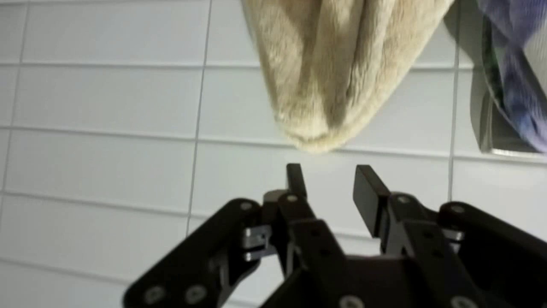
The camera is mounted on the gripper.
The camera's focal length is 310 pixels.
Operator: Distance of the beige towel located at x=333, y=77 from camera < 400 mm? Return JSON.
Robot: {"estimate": true}
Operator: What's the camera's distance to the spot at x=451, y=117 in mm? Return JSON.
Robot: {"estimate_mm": 257}
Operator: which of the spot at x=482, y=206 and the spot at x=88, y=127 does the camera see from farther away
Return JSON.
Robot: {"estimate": "spot at x=88, y=127"}
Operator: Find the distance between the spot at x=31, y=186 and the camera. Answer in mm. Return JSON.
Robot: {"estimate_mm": 341}
